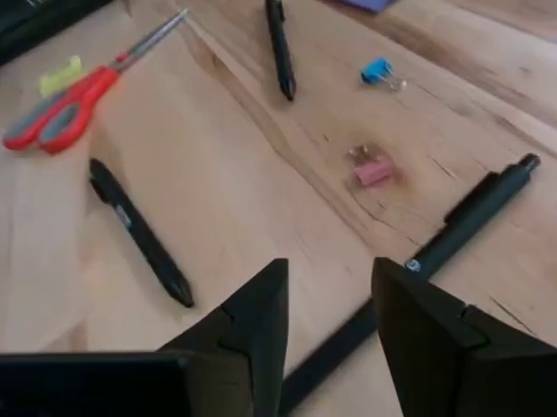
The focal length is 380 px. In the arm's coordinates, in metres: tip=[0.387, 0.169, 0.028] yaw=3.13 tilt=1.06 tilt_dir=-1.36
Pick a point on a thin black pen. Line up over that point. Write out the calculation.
Thin black pen: pixel (434, 249)
Spot straight below the gripper: (363, 312)
Error right in the image ≈ 0.028 m
Error up in the image ≈ 0.019 m
Image right, in the arm's axes = (cos(yaw), sin(yaw)) = (cos(3.13), sin(3.13)) = (-1.000, 0.012)
Image up, in the arm's axes = (-sin(yaw), cos(yaw)) = (-0.012, -1.000)
Move = error right · image right + error up · image up = 0.028 · (-1.000, 0.012) + 0.019 · (-0.012, -1.000) = (-0.028, -0.019) m
New position = tip + move = (0.387, 0.169) + (-0.028, -0.019) = (0.359, 0.150) m
Length of the move = √((-0.028)² + (-0.019)²) = 0.034 m
Lined up to begin with (within 0.02 m)? 0.034 ≥ 0.02, so no
